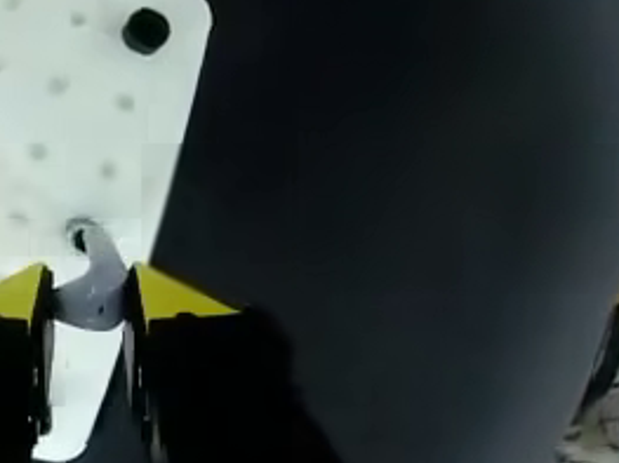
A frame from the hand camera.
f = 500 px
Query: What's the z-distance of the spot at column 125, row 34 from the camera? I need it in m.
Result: The camera is 0.125 m from the spot at column 125, row 34.
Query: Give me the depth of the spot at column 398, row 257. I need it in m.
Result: About 0.203 m from the camera.
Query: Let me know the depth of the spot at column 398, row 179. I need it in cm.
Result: 19.7 cm, roughly.
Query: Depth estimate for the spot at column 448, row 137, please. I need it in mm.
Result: Roughly 210 mm from the viewpoint.
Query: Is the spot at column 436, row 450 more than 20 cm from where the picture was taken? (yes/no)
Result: yes
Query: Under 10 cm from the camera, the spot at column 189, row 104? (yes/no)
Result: no
